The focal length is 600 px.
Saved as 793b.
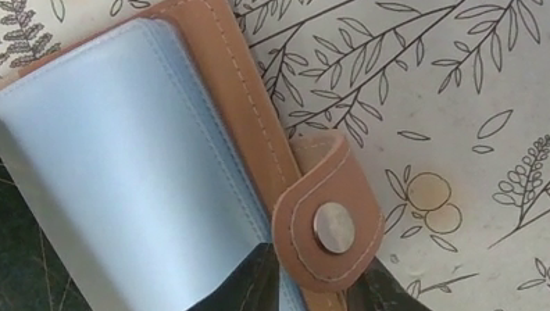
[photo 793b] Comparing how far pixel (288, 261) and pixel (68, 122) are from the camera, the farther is pixel (68, 122).
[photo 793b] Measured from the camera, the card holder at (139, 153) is 0.15 metres away.
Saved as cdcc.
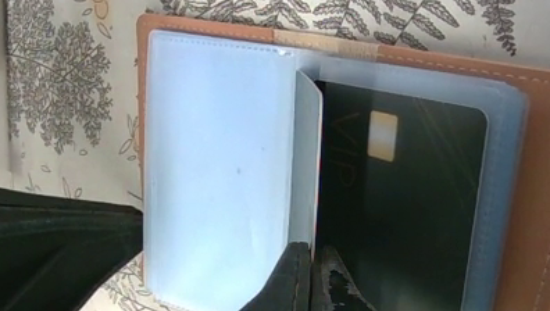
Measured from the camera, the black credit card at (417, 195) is 0.15 metres away.
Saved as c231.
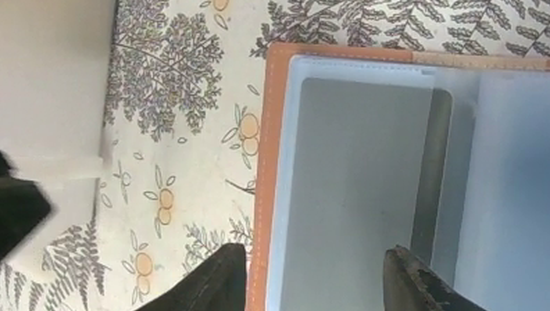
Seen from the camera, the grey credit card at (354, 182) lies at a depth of 0.19 metres.
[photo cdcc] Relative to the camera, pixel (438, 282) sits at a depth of 0.15 metres.
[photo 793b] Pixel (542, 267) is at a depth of 0.14 metres.
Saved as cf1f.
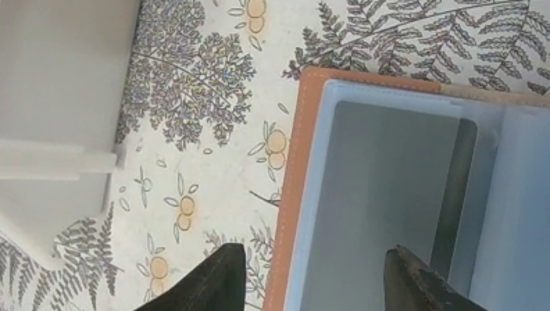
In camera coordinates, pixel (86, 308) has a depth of 0.33 metres.
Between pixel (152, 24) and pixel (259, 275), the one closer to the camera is pixel (259, 275).
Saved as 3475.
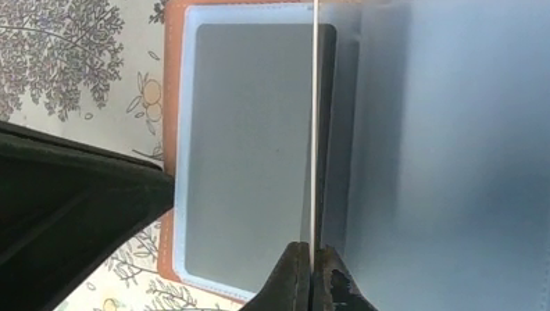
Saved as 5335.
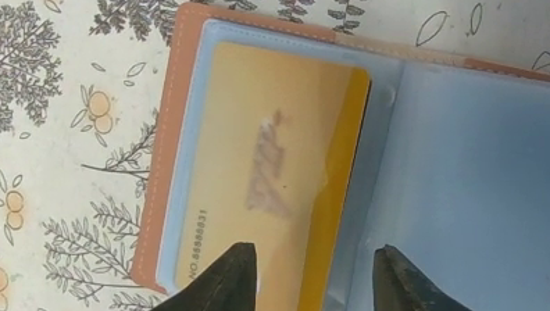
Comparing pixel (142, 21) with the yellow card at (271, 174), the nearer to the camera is the yellow card at (271, 174).
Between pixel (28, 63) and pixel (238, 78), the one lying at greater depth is pixel (28, 63).
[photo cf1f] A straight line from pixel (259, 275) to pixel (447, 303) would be 0.16 metres long.
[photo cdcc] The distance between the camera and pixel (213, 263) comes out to 0.20 metres.
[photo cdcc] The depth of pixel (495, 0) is 0.14 metres.
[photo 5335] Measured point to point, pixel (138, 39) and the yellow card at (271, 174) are 0.08 metres apart.
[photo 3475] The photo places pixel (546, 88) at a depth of 0.13 metres.
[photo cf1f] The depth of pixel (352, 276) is 0.21 metres.
